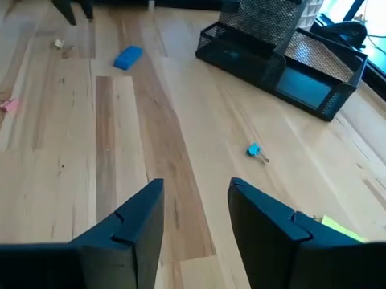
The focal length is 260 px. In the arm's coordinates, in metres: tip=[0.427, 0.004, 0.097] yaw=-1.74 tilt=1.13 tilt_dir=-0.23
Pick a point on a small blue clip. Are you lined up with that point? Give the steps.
Small blue clip: pixel (255, 151)
Going straight down, the gripper lands at: (171, 273)
Error right in the image ≈ 0.084 m
Error up in the image ≈ 0.121 m
Image right, in the arm's axes = (cos(yaw), sin(yaw)) = (cos(-1.74), sin(-1.74)) = (-0.168, -0.986)
Image up, in the arm's axes = (-sin(yaw), cos(yaw)) = (0.986, -0.168)
Move = error right * image right + error up * image up = 0.084 * (-0.168, -0.986) + 0.121 * (0.986, -0.168) = (0.105, -0.103) m
Goal = tip + move = (0.427, 0.004) + (0.105, -0.103) = (0.532, -0.099) m
Length of the move = sqrt(0.105^2 + (-0.103)^2) = 0.147 m
Lined up (within 0.02 m)? 0.147 >= 0.02, so no
